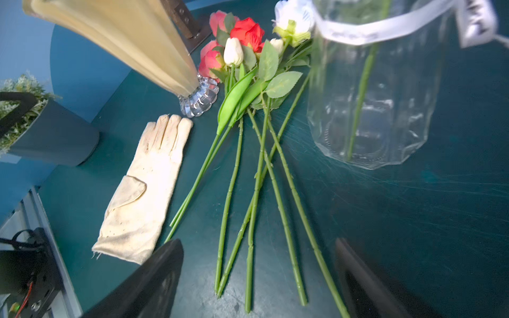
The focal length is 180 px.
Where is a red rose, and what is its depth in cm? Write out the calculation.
Location: (248, 31)
Edges: (243, 45), (256, 23)
Apparent size = √((256 − 243)² + (45 − 23)²) = 26 px
Actual size ≈ 4.3 cm
Depth = focal length × actual size / apparent size = 180 × 4.3 / 26 = 29.8 cm
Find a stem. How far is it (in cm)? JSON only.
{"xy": [241, 124], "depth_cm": 29.9}
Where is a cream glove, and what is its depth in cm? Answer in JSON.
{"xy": [135, 215], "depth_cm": 30.1}
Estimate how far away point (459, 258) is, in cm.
14.4
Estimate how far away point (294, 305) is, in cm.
17.2
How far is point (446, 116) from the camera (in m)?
0.19
